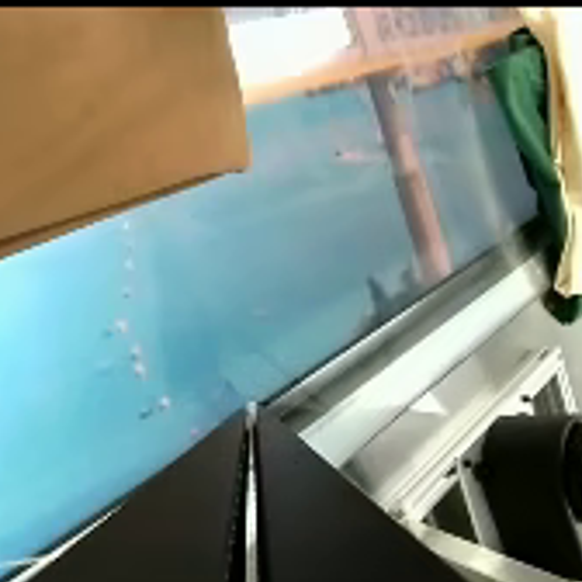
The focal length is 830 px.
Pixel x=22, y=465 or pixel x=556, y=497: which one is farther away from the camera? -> Pixel x=556, y=497.
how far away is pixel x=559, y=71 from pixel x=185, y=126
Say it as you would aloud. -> Fifty-three centimetres.
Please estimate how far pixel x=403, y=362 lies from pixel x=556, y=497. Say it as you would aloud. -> Sixteen centimetres.
